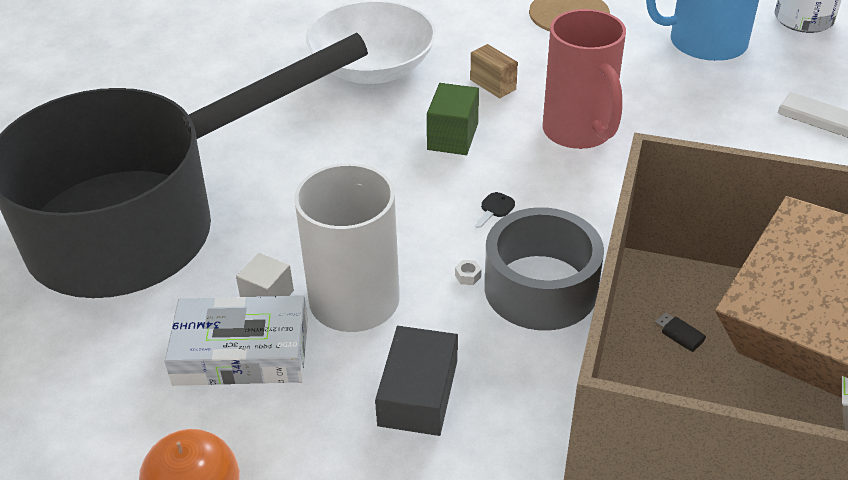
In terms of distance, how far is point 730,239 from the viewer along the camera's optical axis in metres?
0.821

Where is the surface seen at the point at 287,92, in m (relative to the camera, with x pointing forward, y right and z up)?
(0.876, -0.120, 0.130)

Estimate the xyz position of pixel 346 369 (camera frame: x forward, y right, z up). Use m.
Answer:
(0.771, -0.060, -0.100)

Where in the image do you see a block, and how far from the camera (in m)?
(265, 278), 0.800 m

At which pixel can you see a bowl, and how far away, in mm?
(381,35), 1099 mm

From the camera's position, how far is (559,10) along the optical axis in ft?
3.753

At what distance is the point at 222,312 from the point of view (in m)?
0.776

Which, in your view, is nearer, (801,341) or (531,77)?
(801,341)

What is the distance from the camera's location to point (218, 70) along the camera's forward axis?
3.524 feet

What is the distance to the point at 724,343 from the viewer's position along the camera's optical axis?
77.9cm

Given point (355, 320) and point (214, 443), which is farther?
point (355, 320)

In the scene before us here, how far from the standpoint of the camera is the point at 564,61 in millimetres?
906

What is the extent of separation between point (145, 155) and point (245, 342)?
0.269 metres

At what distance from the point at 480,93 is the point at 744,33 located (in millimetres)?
290

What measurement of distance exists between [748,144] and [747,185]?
0.658 ft

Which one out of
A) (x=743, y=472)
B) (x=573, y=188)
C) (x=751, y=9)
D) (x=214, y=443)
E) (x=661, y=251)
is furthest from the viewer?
(x=751, y=9)

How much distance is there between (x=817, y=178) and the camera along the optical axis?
75.8 cm

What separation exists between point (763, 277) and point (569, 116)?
31.4 cm

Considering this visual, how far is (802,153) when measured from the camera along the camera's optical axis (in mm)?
953
